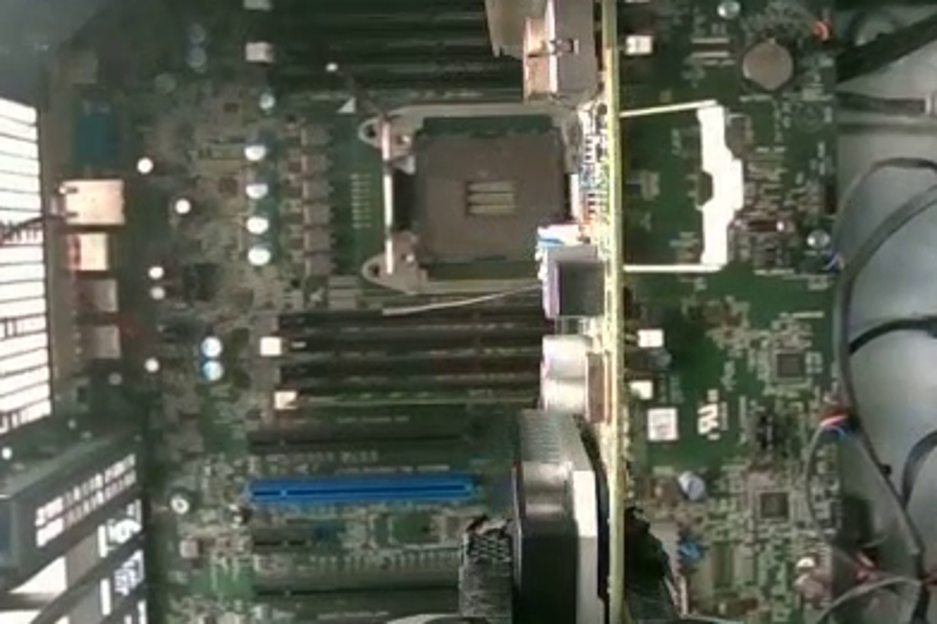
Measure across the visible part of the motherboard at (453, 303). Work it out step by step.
Physical size ≈ 30.0 cm
Edge pixels: (78, 322), (828, 286)
Size in pixels = √((828 - 78)² + (322 - 286)²) = 751 px
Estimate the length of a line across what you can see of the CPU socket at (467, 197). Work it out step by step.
Physical size ≈ 7.4 cm
Edge pixels: (466, 106), (470, 290)
Size in pixels = √((470 - 466)² + (290 - 106)²) = 184 px
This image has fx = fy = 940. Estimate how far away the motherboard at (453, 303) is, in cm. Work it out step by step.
Depth = focal length · physical size / size in pixels = 940 · 30.0 / 751 = 37.5 cm
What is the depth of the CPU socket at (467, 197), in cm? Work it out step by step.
Depth = focal length · physical size / size in pixels = 940 · 7.4 / 184 = 37.8 cm
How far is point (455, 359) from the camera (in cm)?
38.1
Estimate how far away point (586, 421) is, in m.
0.15
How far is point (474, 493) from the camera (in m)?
0.38
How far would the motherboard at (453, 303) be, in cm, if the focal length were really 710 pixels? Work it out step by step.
Depth = focal length · physical size / size in pixels = 710 · 30.0 / 751 = 28.4 cm
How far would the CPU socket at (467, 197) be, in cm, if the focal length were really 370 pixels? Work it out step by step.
Depth = focal length · physical size / size in pixels = 370 · 7.4 / 184 = 14.9 cm
